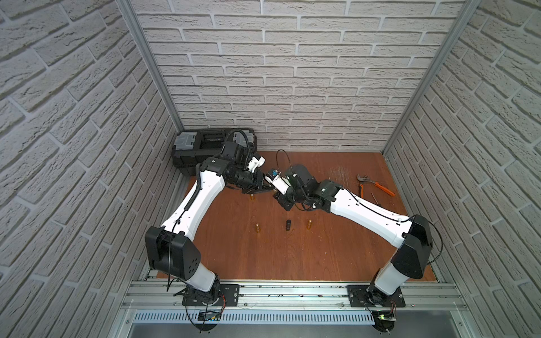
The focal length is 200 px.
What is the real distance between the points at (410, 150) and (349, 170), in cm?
31.3
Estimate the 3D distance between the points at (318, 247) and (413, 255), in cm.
49.0
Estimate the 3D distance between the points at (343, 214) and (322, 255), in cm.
40.6
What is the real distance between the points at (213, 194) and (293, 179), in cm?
22.4
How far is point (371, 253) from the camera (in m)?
0.860
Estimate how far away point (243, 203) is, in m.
1.005
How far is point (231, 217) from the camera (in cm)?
96.1
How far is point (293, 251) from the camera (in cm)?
86.0
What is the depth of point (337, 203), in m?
0.523
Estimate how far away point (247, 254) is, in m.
0.853
